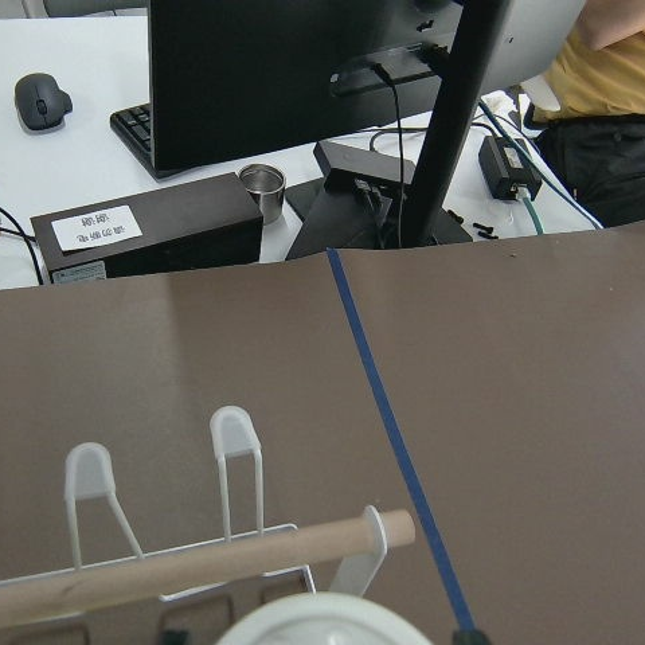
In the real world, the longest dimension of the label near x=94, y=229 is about 8.0 centimeters.
